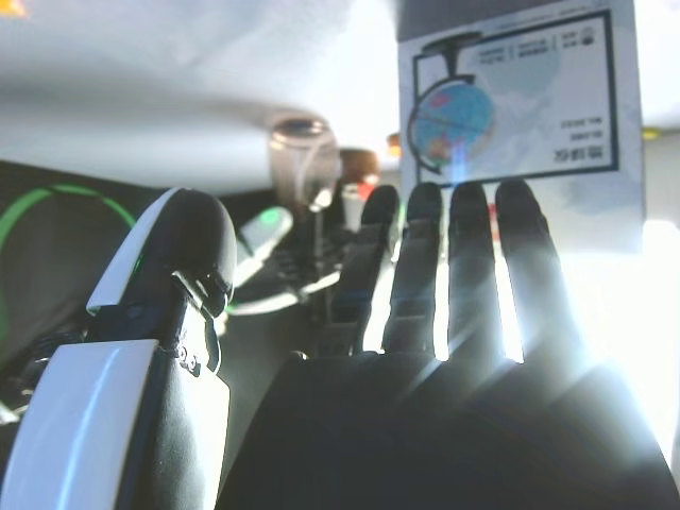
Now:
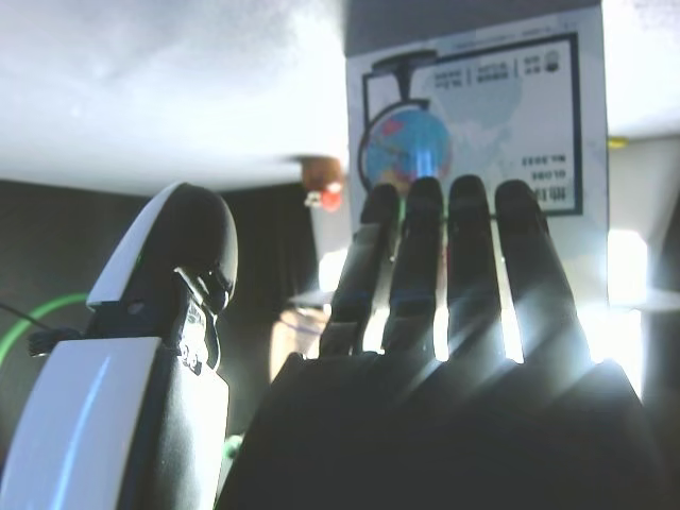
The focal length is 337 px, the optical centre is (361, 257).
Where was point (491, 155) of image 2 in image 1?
[532, 121]
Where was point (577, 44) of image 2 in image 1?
[610, 19]
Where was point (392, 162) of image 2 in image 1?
[440, 130]
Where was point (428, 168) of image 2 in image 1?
[473, 134]
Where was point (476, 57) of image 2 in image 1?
[517, 36]
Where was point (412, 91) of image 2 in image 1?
[459, 68]
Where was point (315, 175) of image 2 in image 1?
[353, 168]
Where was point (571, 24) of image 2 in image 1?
[604, 3]
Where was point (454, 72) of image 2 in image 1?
[497, 50]
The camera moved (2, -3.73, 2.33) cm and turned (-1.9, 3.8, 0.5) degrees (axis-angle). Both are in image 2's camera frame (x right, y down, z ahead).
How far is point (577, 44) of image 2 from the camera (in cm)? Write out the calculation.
In image 1: (610, 19)
Lens distortion: too large to triangulate
Estimated depth ≈ 17.9 cm
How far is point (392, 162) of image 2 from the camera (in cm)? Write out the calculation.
In image 1: (440, 130)
Lens distortion: small
Without the rotation = (440, 130) rotated by (1.9, -3.8, -0.5) degrees = (416, 118)
Shift in y = 118 - 162 = -44 px
Pixels from centre = 118 - 257 = -139 px
Depth = (focal length × move down - pixels from centre × move ahead) / shift = (337 × (-3.73) - (-139) × 2.33) / (-44) = (-1257.01 - (-323.87)) / (-44) = -933.14 / (-44) = 21.2 cm
